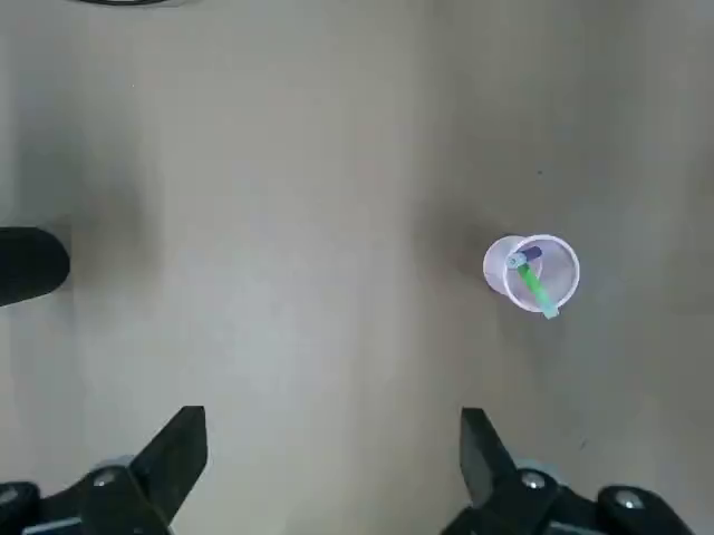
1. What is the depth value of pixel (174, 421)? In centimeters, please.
12.7 centimeters
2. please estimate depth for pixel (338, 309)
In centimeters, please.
60.4 centimeters
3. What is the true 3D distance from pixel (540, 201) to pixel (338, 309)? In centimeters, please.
31.3 centimeters
